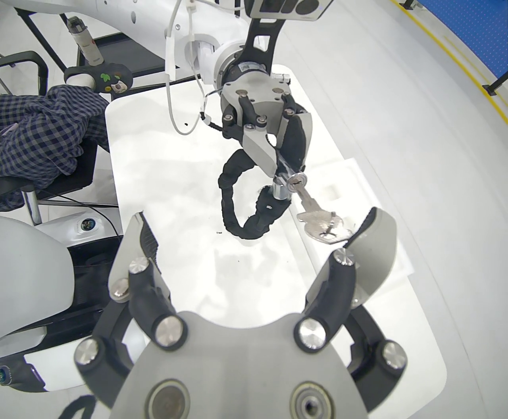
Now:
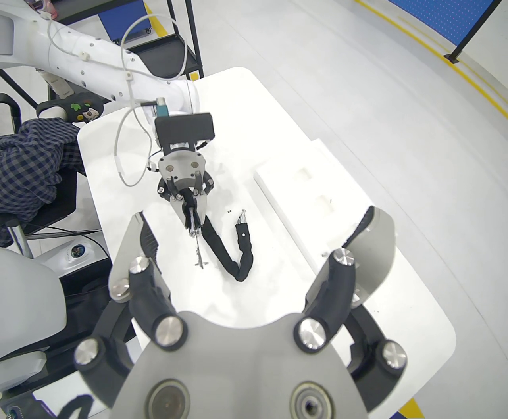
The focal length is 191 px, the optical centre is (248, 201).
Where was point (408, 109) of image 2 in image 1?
[437, 134]
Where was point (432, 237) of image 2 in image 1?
[436, 268]
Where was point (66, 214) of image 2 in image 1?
[81, 187]
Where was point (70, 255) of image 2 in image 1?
[79, 227]
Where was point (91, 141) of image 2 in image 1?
[118, 116]
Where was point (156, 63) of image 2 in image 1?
hidden
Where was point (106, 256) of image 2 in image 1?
[115, 234]
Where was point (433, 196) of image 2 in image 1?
[445, 227]
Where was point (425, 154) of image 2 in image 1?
[445, 183]
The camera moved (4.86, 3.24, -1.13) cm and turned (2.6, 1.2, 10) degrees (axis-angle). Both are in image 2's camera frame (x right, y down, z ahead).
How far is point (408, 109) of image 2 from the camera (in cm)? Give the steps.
Match in image 1: (437, 134)
Lens distortion: too large to triangulate
Estimated depth ≈ 141.3 cm
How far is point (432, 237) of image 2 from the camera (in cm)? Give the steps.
Match in image 1: (436, 268)
Lens distortion: too large to triangulate
Estimated depth ≈ 104.8 cm
